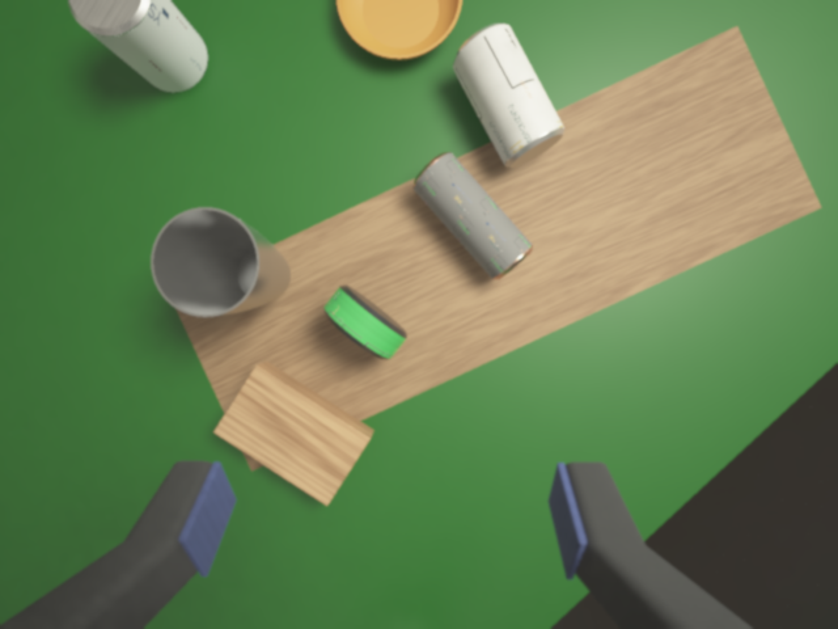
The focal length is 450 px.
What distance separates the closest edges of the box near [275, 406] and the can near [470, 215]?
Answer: Roughly 20.7 centimetres
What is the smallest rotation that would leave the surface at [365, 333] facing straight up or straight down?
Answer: Roughly 14°
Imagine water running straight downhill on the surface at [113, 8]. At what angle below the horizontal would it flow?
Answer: Roughly 0°
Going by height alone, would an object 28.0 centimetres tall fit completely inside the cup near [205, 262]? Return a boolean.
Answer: False
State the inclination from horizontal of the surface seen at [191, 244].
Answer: Roughly 85°
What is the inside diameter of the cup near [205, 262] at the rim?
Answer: Roughly 8.4 centimetres
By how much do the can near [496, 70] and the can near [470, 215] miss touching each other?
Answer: Roughly 3.4 centimetres
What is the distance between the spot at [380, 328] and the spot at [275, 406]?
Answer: Roughly 14.8 centimetres
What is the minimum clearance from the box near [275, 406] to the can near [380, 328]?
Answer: Roughly 7.8 centimetres
